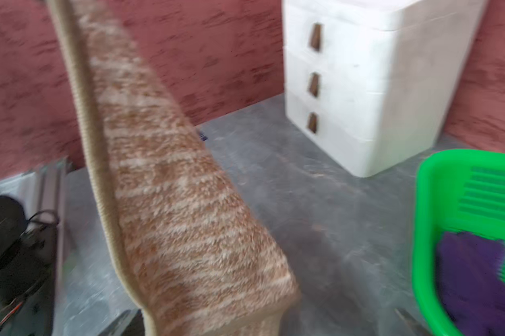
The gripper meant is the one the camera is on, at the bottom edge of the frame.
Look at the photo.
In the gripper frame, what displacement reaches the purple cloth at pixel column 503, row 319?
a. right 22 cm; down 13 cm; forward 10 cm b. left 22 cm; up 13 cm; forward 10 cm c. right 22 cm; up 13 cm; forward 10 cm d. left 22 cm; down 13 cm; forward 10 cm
a. right 22 cm; down 13 cm; forward 10 cm
